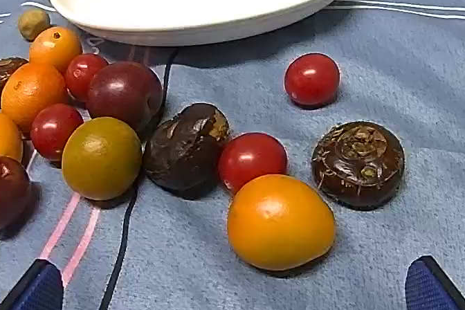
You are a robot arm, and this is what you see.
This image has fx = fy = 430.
(1) How broad is the glossy orange fruit near <280, 222>?
[A] 21 mm
[B] 79 mm
[C] 11 mm
[D] 40 mm
Solution: D
(2) depth of the red cherry tomato near <252, 158>
[A] 179 mm
[B] 281 mm
[C] 441 mm
[D] 693 mm
Solution: A
(3) distance from the red cherry tomato near <252, 158> to the glossy orange fruit near <280, 222>?
[A] 22 mm
[B] 37 mm
Solution: B
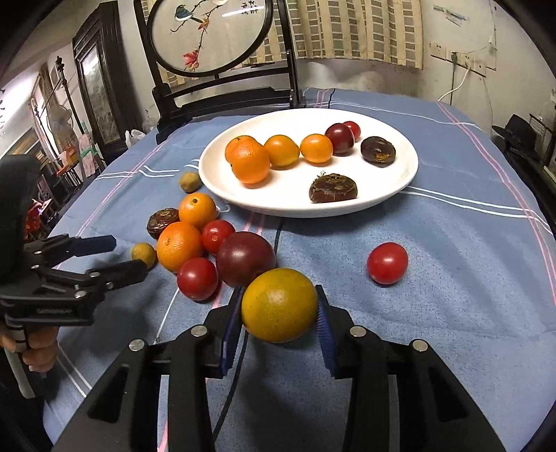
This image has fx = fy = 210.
(4) How broad is the yellow fruit near <279, 305>?
[A] 95 mm
[B] 59 mm
[C] 37 mm
Solution: C
(5) depth of the yellow fruit near <279, 305>
[A] 310 mm
[B] 50 mm
[C] 169 mm
[D] 92 mm
Solution: D
(6) distance from the lone tomato near <387, 263> to the yellow fruit near <279, 305>?
[A] 80 mm
[B] 289 mm
[C] 152 mm
[D] 42 mm
Solution: A
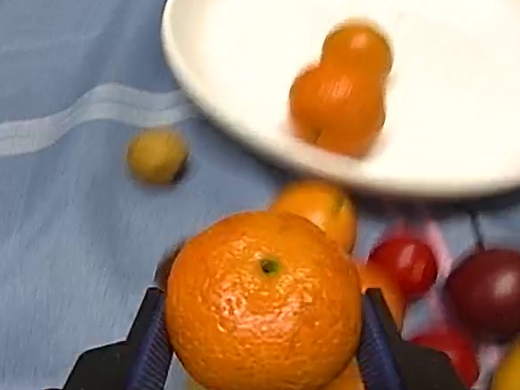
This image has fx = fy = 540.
(7) How broad is the small yellow-brown fruit near <158, 156>?
[A] 30 mm
[B] 14 mm
Solution: A
(8) depth of the small yellow-brown fruit near <158, 156>
[A] 484 mm
[B] 241 mm
[C] 1964 mm
[D] 975 mm
Solution: B
(9) distance from the small yellow-brown fruit near <158, 156> to the large orange tangerine near <263, 306>?
[A] 439 mm
[B] 306 mm
[C] 149 mm
[D] 213 mm
Solution: C
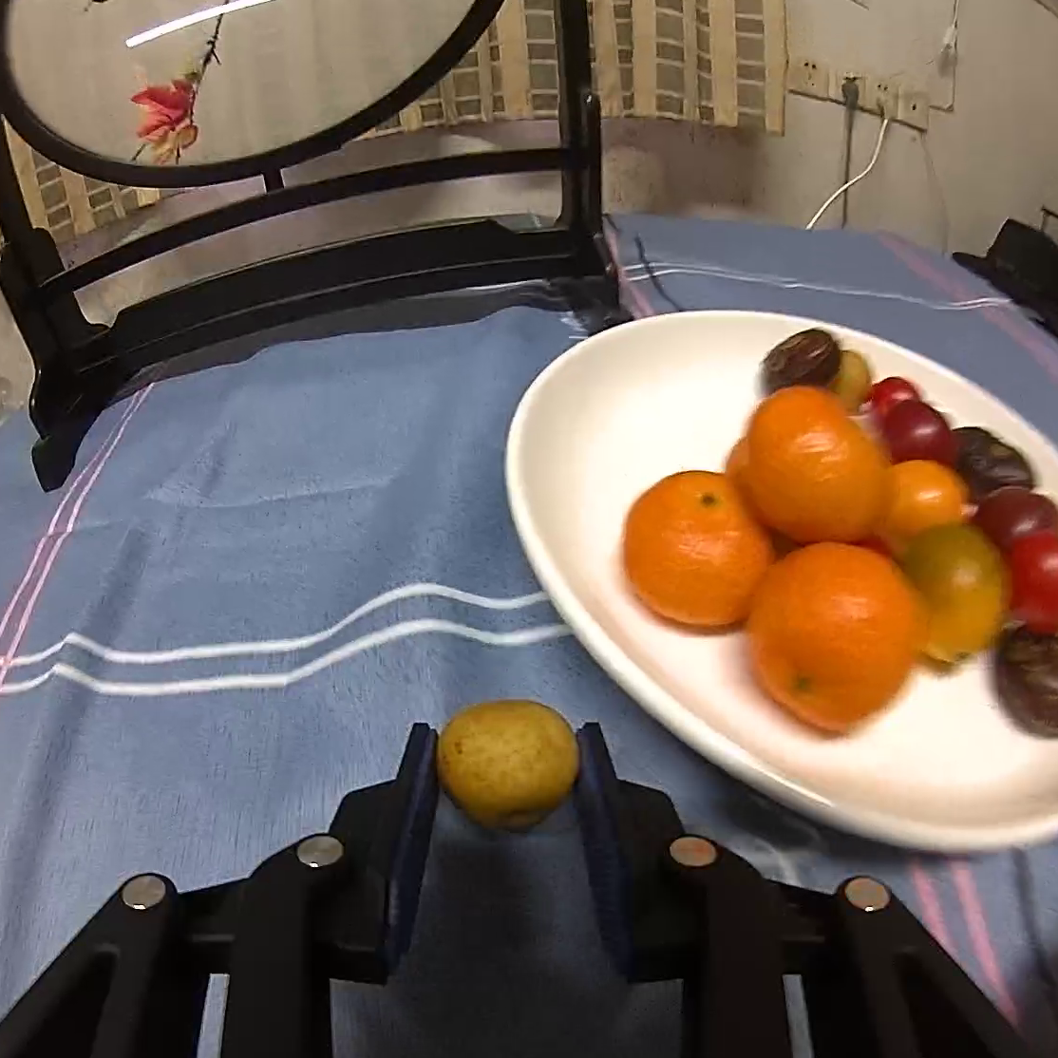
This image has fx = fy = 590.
(10) How broad is the small yellow fruit near <506, 764>?
[A] 48 mm
[B] 28 mm
Solution: B
(11) depth of the white plate near <589, 429>
[A] 403 mm
[B] 207 mm
Solution: B
(12) distance from the white plate near <589, 429> to the small yellow fruit near <506, 764>?
[A] 82 mm
[B] 48 mm
[C] 239 mm
[D] 140 mm
Solution: D
